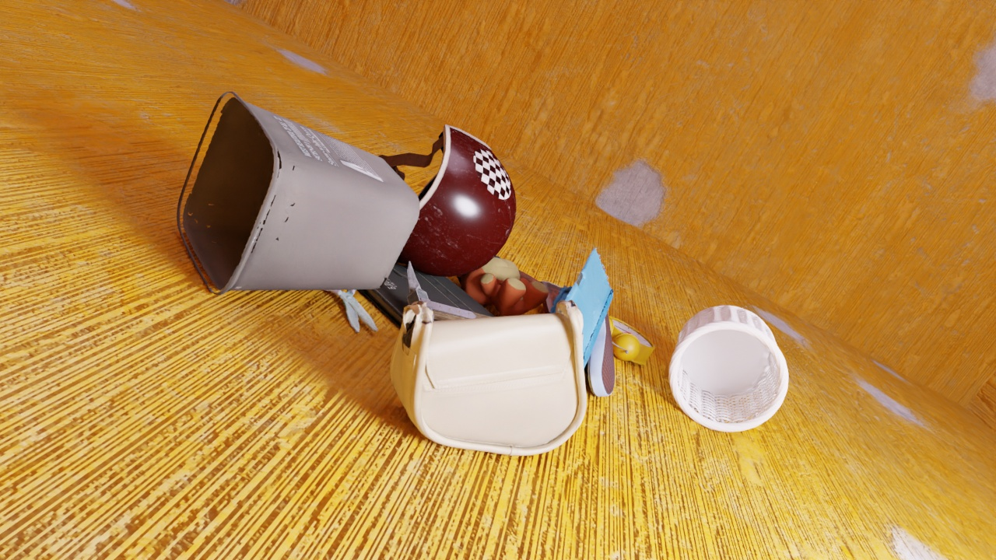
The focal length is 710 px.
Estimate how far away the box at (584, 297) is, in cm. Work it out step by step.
Opposite edges: (594, 249), (585, 366)
True size ≈ 18.5 cm
Apparent size = √((594 - 585)² + (366 - 249)²) = 117 px
Depth = focal length · true size / apparent size = 710 · 18.5 / 117 = 112.3 cm
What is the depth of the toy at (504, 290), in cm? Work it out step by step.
Opposite edges: (460, 278), (547, 293)
True size ≈ 14.8 cm
Apparent size = √((547 - 460)² + (293 - 278)²) = 88 px
Depth = focal length · true size / apparent size = 710 · 14.8 / 88 = 119.4 cm
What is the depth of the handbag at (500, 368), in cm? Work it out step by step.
Opposite edges: (391, 378), (585, 378)
True size ≈ 21.6 cm
Apparent size = 585 - 391 = 194 px
Depth = focal length · true size / apparent size = 710 · 21.6 / 194 = 79.1 cm
